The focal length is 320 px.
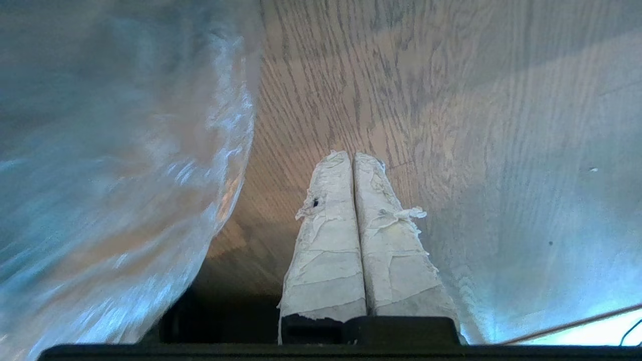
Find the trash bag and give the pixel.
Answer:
(126, 176)

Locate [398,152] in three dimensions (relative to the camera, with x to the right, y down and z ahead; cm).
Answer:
(10.5, -4.1, 45.3)

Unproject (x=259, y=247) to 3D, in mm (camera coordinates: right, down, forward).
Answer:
(-105, 109, 532)

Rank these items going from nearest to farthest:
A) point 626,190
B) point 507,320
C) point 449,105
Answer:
point 449,105, point 626,190, point 507,320

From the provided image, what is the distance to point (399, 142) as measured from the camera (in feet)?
1.46

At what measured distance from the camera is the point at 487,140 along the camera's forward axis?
1.512 ft

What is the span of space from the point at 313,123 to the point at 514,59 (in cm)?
25.9

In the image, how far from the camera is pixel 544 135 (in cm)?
46.8

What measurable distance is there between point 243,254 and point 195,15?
36.0cm

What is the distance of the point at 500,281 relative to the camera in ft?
2.28

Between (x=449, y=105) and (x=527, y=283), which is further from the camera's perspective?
(x=527, y=283)

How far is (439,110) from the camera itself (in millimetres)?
423

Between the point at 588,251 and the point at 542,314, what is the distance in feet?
0.77

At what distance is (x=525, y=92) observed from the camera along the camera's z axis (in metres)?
0.42

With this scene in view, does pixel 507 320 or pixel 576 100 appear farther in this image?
pixel 507 320

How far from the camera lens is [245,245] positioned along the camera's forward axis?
1.718 ft

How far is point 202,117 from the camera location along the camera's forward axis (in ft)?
1.21

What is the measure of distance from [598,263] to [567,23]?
1.927 feet
